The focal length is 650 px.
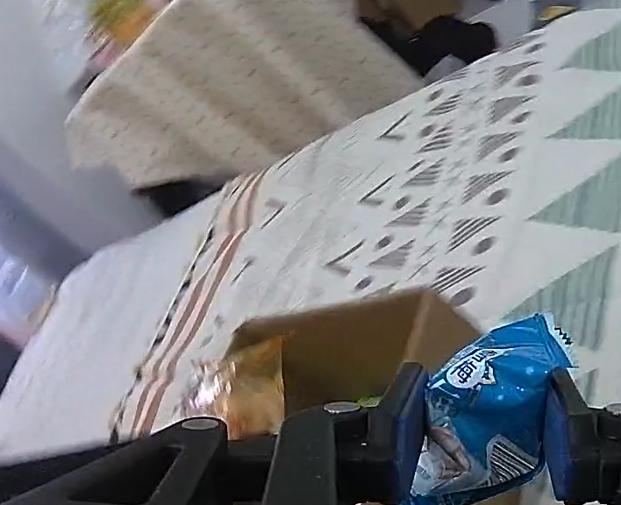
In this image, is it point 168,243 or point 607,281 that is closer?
point 607,281

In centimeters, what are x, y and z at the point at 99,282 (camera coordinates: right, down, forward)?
(-39.9, 5.8, 118.2)

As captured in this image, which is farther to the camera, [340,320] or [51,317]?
[51,317]

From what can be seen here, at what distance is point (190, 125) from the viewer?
943mm

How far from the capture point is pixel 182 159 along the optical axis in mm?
1007

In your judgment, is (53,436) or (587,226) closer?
(587,226)

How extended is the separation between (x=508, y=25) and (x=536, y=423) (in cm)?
172.2

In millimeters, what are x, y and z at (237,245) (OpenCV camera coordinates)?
(-88, -8, 779)

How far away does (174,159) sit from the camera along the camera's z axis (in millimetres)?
1009

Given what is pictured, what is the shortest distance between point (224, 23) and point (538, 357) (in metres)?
0.853

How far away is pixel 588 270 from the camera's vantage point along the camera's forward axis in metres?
0.333

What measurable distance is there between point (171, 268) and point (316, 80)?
1.111 ft

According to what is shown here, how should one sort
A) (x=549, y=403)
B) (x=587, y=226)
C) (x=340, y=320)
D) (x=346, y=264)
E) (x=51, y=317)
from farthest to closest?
(x=51, y=317)
(x=346, y=264)
(x=587, y=226)
(x=340, y=320)
(x=549, y=403)

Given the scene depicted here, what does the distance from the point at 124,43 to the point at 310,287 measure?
0.578 m

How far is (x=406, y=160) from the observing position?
60.4 centimetres

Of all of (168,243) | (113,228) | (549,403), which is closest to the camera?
(549,403)

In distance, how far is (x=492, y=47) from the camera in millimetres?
1604

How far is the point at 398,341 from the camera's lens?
0.305 m

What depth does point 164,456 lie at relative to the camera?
0.296ft

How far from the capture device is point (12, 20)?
5.481ft

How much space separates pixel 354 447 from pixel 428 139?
1.705 ft

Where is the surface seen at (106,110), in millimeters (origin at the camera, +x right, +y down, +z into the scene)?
(-325, -210, 970)

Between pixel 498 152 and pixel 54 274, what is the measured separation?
228.5 cm
